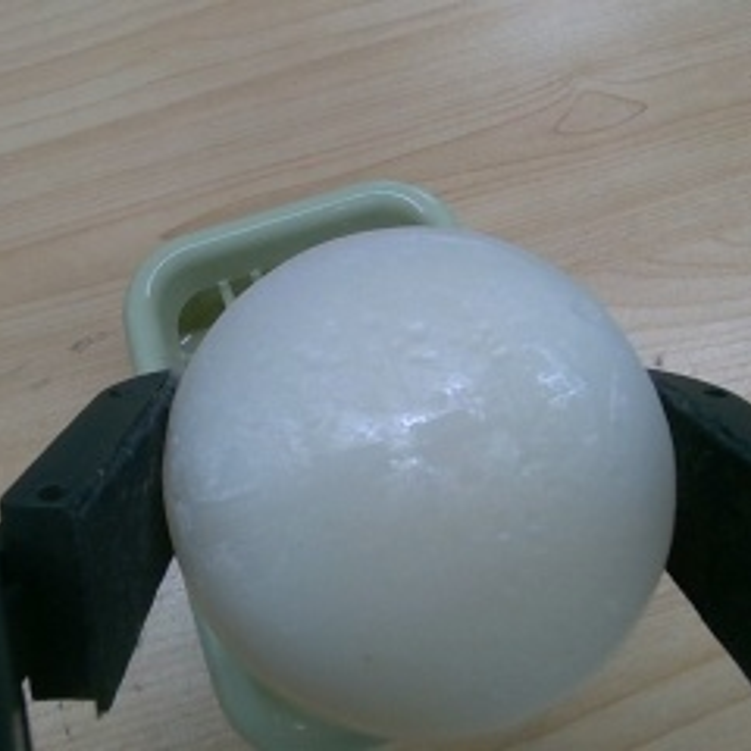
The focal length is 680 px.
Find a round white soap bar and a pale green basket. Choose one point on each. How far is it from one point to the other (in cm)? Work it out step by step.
Round white soap bar: at (420, 477), depth ~ 7.1 cm
Pale green basket: at (204, 270), depth ~ 16.9 cm
Difference across the image ~ 5.5 cm
Depth difference = 16.9 - 7.1 = 9.8 cm
Straight-line distance = sqrt(difference across the image**2 + depth difference**2) = sqrt(5.5**2 + 9.8**2) = 11.2 cm
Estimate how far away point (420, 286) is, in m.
0.080
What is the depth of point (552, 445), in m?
0.073
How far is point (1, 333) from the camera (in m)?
0.194
